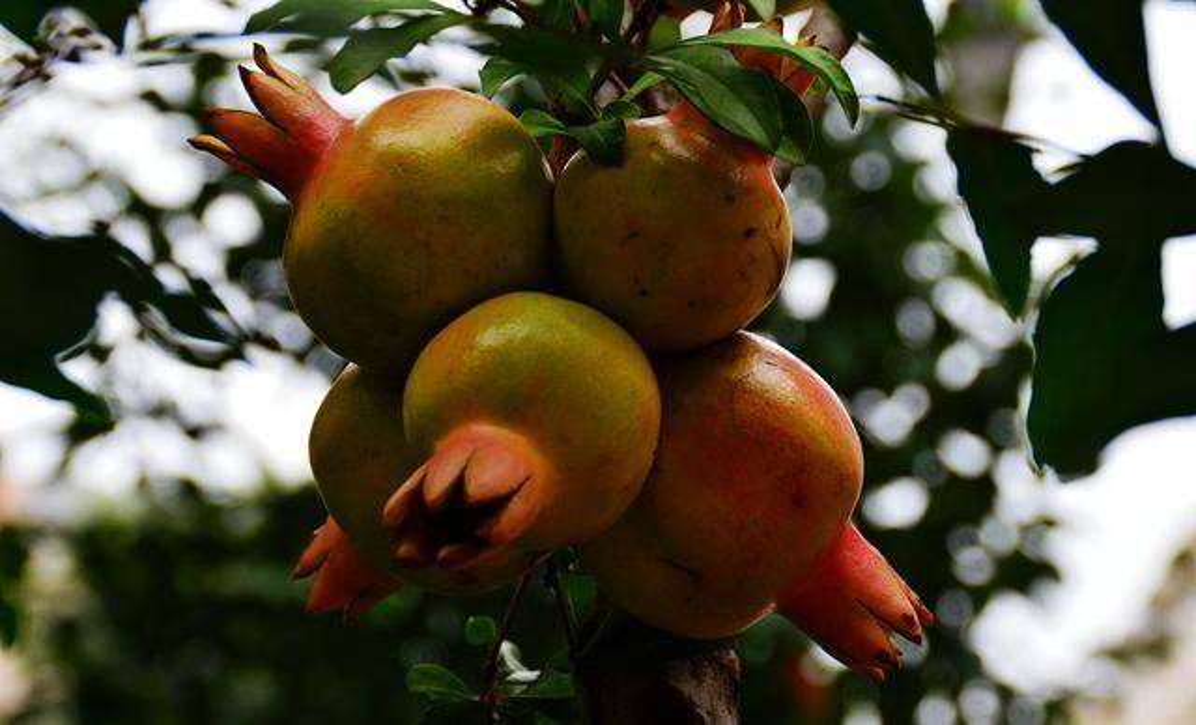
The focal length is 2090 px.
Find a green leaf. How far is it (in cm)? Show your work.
Location: (1000, 204)
Edges: (983, 129), (1021, 312)
Span in pixels = √((1021 − 983)² + (312 − 129)²) = 187 px
Physical span ≈ 4.8 cm
Depth = focal length × physical span / span in pixels = 2090 × 4.8 / 187 = 53.6 cm
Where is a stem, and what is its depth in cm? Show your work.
Location: (499, 639)
Edges: (486, 716), (537, 559)
Span in pixels = √((537 − 486)² + (716 − 559)²) = 165 px
Physical span ≈ 5.3 cm
Depth = focal length × physical span / span in pixels = 2090 × 5.3 / 165 = 67.1 cm
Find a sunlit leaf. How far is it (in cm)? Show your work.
Location: (797, 53)
Edges: (690, 38), (858, 98)
Span in pixels = √((858 − 690)² + (98 − 38)²) = 178 px
Physical span ≈ 4.8 cm
Depth = focal length × physical span / span in pixels = 2090 × 4.8 / 178 = 56.4 cm
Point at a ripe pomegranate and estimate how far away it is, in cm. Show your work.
Location: (393, 208)
Edges: (213, 118), (542, 283)
Span in pixels = √((542 − 213)² + (283 − 118)²) = 368 px
Physical span ≈ 9.8 cm
Depth = focal length × physical span / span in pixels = 2090 × 9.8 / 368 = 55.7 cm
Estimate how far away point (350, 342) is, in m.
0.560
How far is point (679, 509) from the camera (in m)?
0.550
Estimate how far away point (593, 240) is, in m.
0.553
